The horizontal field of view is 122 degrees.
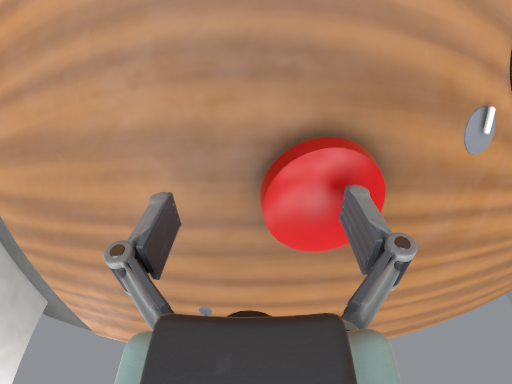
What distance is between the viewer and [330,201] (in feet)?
0.507

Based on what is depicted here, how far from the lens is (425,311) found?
13.02 inches

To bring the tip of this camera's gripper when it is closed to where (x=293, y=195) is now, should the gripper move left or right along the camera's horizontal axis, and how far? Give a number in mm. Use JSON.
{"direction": "right", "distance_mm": 22}

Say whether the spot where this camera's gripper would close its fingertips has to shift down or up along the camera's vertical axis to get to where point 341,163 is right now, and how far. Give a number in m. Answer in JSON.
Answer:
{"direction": "up", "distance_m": 0.025}

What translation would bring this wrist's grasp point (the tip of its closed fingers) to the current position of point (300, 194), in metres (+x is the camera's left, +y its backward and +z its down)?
(-0.027, -0.015, -0.006)

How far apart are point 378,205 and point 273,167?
3.21 inches

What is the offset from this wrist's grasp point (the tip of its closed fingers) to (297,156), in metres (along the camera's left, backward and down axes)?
(-0.024, -0.010, -0.030)

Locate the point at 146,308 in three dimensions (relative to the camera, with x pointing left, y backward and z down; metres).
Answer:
(0.041, -0.076, 0.043)

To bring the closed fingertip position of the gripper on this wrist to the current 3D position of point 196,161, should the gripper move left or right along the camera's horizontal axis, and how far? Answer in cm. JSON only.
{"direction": "left", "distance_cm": 4.5}

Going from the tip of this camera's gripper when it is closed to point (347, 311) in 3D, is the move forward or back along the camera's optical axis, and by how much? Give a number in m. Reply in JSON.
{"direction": "back", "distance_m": 0.063}

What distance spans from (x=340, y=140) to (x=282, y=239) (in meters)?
0.083

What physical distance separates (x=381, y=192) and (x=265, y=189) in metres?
0.083

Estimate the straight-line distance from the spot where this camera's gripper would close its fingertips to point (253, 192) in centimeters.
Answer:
5.1

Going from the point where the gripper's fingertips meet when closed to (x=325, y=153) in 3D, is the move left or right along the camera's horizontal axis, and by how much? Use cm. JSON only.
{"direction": "right", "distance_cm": 4.1}

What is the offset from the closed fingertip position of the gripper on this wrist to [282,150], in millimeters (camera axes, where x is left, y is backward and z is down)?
(-17, -31, -37)

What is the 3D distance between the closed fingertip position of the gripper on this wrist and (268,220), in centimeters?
3.6

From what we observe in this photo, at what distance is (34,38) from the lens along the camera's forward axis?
0.105 m

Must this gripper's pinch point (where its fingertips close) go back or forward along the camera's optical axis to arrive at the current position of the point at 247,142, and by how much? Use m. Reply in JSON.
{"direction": "forward", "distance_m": 0.028}

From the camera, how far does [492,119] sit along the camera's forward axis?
0.435ft

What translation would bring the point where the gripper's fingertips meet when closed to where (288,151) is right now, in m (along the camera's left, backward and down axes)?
(-0.020, -0.019, -0.034)
